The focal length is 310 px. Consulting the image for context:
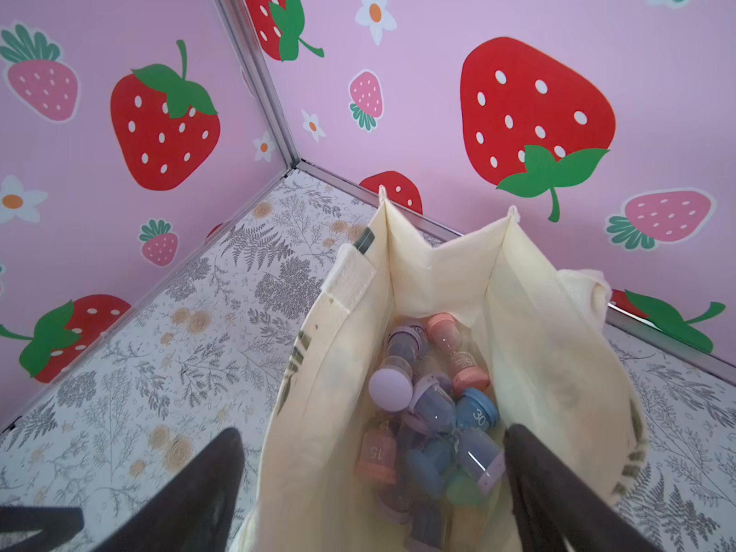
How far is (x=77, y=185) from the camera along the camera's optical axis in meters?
0.46

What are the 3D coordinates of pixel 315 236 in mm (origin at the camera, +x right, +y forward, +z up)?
(-99, 582, 70)

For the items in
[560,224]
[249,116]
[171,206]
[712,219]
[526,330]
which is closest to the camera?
[526,330]

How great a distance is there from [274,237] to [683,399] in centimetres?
63.5

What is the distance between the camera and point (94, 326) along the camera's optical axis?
0.57 m

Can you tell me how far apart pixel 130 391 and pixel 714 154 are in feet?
2.47

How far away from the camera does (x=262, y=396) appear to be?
0.44m

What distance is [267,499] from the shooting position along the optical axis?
0.17 meters

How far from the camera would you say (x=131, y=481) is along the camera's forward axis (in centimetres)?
41.2

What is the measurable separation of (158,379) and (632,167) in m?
0.67

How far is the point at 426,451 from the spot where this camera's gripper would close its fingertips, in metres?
0.24

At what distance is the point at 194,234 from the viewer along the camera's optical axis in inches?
25.31

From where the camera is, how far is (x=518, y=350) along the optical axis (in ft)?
0.84

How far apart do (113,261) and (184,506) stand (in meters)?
0.63

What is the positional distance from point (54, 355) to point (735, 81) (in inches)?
36.31

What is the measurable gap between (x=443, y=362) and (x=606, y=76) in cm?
32.5

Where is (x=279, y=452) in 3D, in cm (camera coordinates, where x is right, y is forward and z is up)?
(-5.4, 19.3, -10.1)

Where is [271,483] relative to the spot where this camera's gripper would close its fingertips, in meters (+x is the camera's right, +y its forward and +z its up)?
(-0.058, 0.086, -0.064)

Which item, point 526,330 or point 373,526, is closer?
point 526,330

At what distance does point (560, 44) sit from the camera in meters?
0.29

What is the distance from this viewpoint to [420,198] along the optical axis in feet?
1.84

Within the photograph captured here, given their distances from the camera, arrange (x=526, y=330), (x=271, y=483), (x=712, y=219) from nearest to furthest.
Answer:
(x=271, y=483) → (x=526, y=330) → (x=712, y=219)

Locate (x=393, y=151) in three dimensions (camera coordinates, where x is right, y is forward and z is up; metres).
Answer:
(0.044, 0.522, 0.198)

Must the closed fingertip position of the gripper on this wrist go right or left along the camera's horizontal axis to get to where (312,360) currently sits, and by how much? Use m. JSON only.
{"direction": "left", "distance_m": 0.041}

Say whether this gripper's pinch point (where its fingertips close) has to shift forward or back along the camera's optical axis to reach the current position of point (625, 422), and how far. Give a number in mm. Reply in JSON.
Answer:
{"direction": "forward", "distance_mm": 68}

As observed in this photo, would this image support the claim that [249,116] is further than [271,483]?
Yes

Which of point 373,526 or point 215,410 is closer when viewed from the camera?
point 373,526
